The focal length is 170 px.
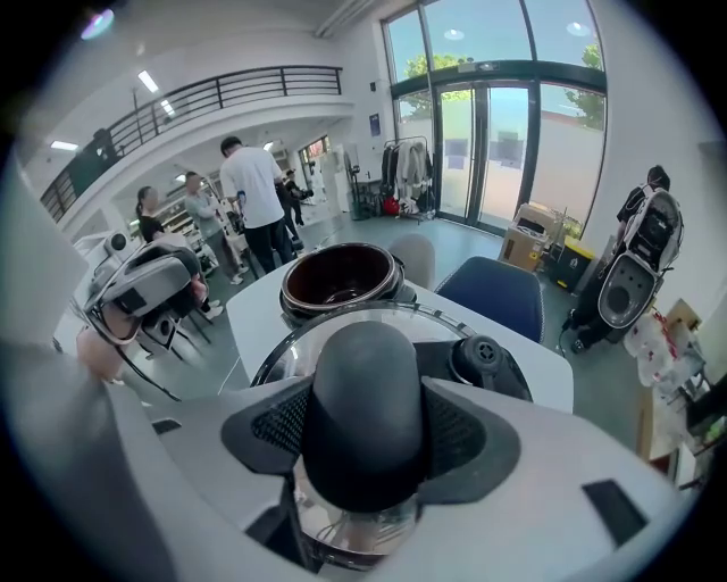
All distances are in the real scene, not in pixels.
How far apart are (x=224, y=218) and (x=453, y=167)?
16.892 ft

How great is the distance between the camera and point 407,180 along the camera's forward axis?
126.87 inches

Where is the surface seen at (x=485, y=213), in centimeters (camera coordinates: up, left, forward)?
(169.5, -236.0, 293.4)

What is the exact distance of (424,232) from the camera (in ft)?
10.862

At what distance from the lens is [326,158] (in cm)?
444.3

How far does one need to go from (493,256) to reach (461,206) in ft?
5.100

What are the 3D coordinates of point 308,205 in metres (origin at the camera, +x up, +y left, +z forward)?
(3.569, 2.415, 6.094)

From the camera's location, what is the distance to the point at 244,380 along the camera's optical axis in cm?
124.2

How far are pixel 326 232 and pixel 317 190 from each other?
3600 millimetres

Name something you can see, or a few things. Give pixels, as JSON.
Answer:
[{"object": "pot", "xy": [342, 276]}]

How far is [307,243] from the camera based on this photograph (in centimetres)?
352.5

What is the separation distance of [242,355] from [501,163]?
411.2 cm

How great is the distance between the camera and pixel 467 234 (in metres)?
3.083

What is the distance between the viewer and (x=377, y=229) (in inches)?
144.89

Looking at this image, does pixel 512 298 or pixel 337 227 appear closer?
pixel 512 298

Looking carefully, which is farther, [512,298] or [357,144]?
[357,144]

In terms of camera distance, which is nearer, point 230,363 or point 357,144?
point 230,363

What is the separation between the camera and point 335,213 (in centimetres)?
521.8
